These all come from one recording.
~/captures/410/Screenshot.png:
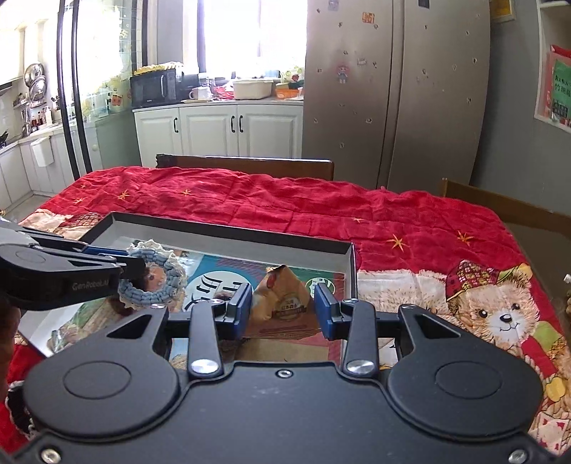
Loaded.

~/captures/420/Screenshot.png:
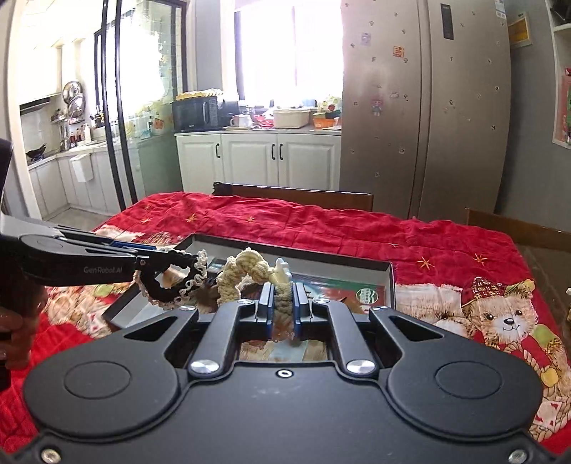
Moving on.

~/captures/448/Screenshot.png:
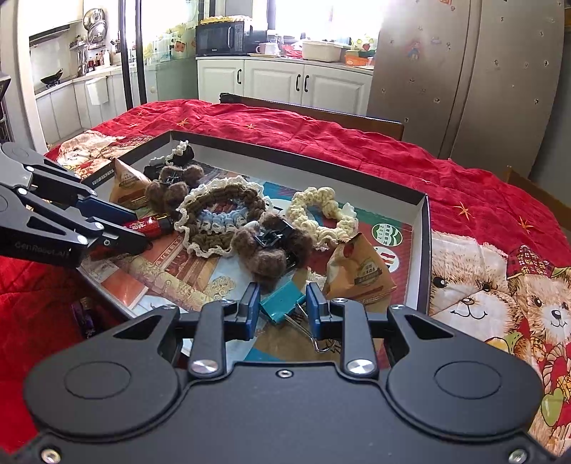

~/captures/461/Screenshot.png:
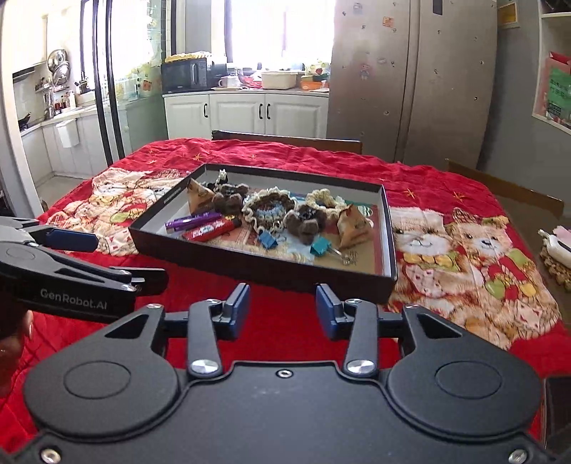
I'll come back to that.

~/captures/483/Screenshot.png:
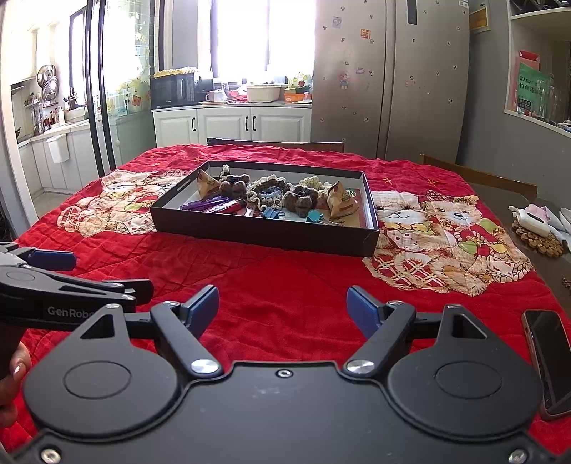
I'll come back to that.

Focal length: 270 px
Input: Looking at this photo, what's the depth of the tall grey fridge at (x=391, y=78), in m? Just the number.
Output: 1.21
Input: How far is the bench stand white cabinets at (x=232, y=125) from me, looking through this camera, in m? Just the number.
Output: 1.88
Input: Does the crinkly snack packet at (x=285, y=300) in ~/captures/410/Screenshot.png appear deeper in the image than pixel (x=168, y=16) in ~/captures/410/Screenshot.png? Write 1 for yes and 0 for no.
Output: 0
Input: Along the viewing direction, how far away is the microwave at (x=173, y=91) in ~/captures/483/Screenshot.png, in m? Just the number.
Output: 1.82
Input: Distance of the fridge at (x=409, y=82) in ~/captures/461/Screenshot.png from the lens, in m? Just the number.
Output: 1.11
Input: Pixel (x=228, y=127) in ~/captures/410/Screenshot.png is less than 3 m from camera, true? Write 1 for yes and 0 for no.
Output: 1
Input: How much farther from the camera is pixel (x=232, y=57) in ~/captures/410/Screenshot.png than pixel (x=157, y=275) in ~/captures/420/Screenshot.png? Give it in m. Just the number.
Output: 1.57
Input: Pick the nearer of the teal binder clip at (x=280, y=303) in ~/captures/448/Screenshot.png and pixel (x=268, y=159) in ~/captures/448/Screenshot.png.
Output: teal binder clip at (x=280, y=303) in ~/captures/448/Screenshot.png
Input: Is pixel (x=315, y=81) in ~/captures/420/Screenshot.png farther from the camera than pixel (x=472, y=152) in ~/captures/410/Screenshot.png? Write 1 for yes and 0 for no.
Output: 1
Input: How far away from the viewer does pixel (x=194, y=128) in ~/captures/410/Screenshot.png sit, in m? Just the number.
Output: 1.69
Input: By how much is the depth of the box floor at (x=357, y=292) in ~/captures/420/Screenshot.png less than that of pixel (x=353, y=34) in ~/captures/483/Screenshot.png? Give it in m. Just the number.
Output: 0.78
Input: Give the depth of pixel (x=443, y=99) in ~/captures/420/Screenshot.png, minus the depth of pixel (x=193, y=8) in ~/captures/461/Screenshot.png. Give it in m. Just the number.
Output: -0.68
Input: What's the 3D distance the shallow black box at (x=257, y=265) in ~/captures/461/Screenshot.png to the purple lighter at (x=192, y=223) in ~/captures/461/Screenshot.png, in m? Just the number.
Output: 0.14
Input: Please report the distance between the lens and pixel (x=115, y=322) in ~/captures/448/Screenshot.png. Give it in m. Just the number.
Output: 0.15
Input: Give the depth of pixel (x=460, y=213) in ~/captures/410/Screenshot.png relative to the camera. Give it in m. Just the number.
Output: 0.39
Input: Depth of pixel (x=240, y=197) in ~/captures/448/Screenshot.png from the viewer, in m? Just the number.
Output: 0.22
